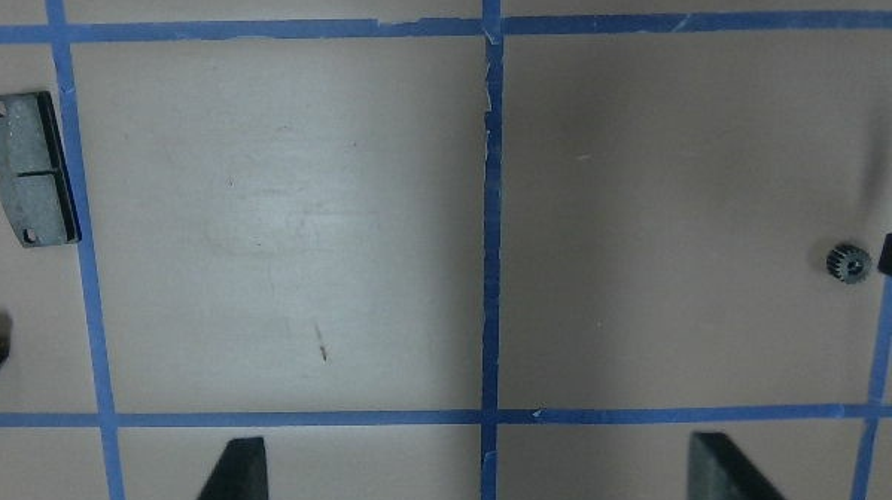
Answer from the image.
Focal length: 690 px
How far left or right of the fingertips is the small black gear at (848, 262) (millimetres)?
right by 239

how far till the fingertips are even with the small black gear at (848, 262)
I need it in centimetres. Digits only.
25

